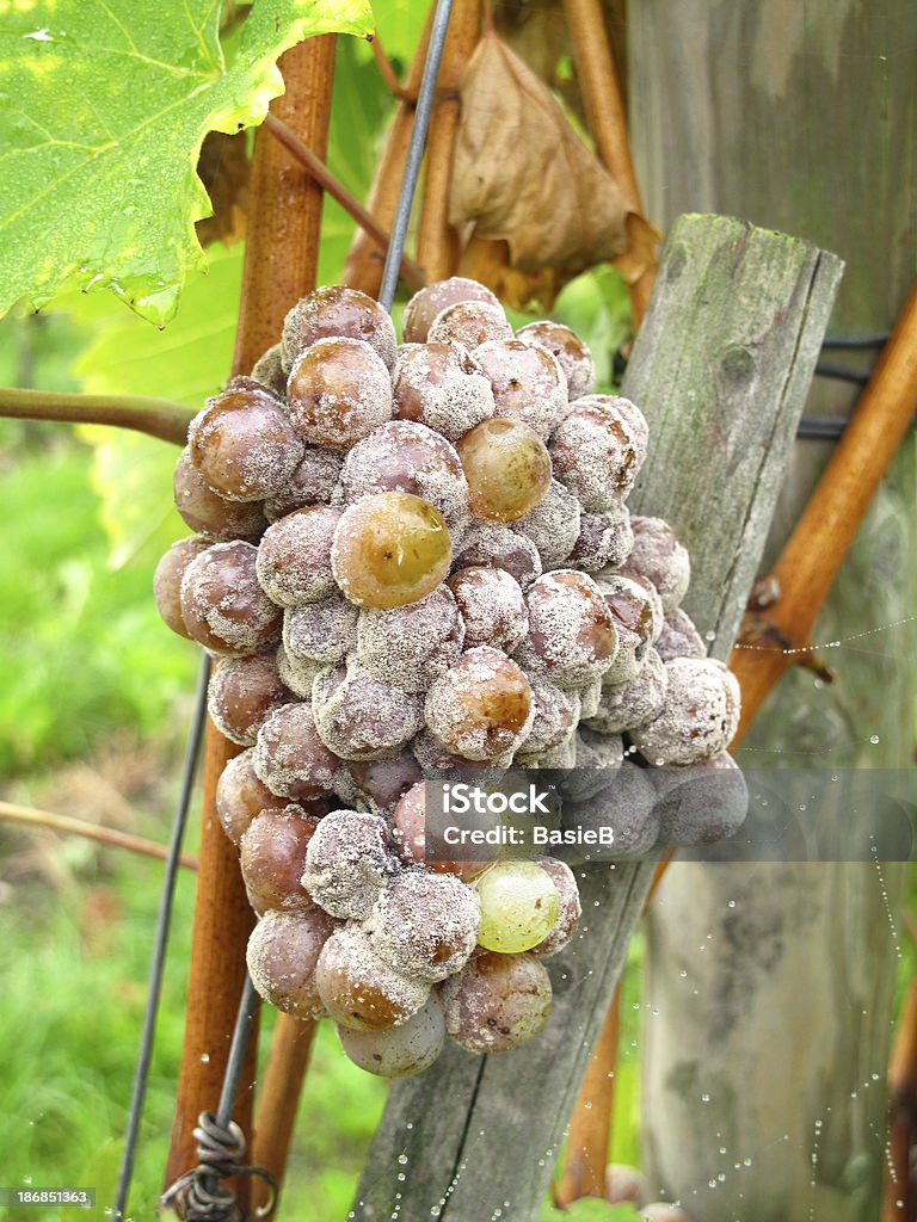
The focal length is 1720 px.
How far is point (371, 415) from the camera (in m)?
0.23
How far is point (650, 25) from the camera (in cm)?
32.2
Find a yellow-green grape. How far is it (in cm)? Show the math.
Pixel: (391, 550)
Edge pixels: (337, 580), (443, 519)
Size in pixels = sqrt((443 - 337)**2 + (580 - 519)**2) = 122 px
Physical size ~ 1.6 cm
Distance from the camera = focal length * physical size / size in pixels = 1720 * 1.6 / 122 = 22.6 cm
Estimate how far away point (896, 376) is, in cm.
30.6
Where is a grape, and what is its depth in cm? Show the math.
Pixel: (407, 468)
Edge pixels: (350, 452), (467, 486)
Size in pixels = sqrt((467 - 350)**2 + (486 - 452)**2) = 122 px
Physical size ~ 1.6 cm
Distance from the camera = focal length * physical size / size in pixels = 1720 * 1.6 / 122 = 22.6 cm
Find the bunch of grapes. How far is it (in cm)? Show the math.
Pixel: (430, 650)
Edge pixels: (424, 290), (430, 1060)
Size in pixels = sqrt((430 - 424)**2 + (1060 - 290)**2) = 770 px
Physical size ~ 10.3 cm
Distance from the camera = focal length * physical size / size in pixels = 1720 * 10.3 / 770 = 23.0 cm
